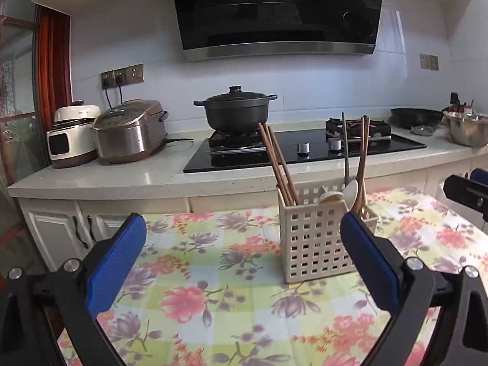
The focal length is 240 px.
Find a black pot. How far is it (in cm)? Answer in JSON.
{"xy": [236, 111], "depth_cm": 75.8}
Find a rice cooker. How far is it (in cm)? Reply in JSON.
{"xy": [70, 137], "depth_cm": 76.9}
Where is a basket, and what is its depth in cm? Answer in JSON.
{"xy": [313, 252], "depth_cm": 31.4}
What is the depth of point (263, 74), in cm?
109.2
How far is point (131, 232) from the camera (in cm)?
9.6
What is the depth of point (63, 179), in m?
0.662
